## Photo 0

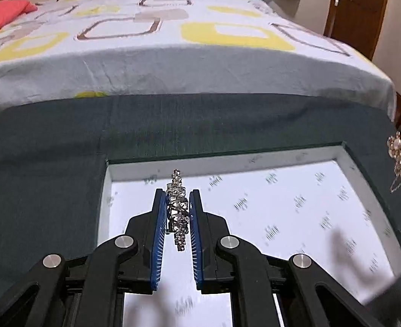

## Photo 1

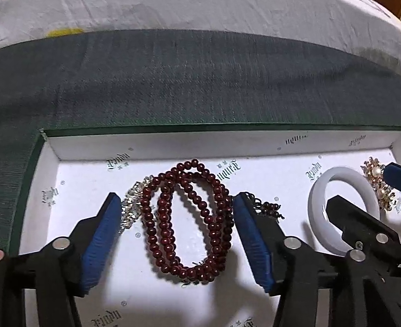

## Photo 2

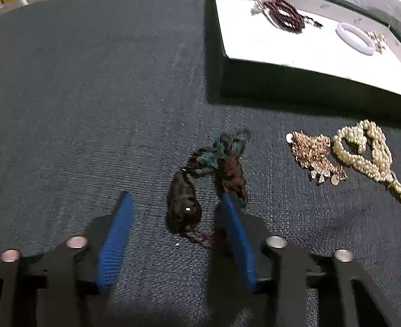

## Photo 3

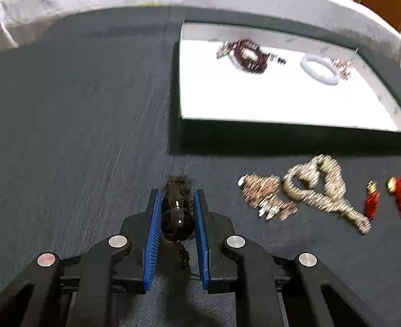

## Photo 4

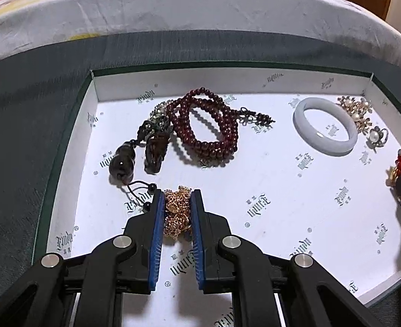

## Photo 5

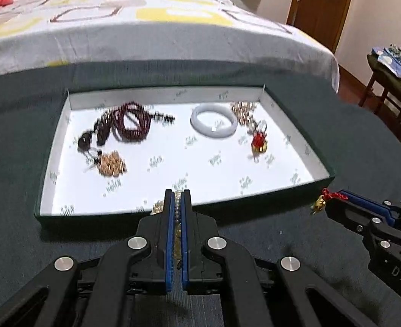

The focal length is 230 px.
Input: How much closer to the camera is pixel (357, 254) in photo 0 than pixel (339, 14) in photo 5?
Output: 65.2 inches
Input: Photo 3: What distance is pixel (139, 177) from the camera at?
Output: about 7.3 inches
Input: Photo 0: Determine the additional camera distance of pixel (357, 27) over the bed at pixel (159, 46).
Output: about 49.1 inches
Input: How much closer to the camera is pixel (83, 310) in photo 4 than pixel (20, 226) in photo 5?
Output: 5.4 inches
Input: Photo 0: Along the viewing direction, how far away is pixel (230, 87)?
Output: about 18.2 inches
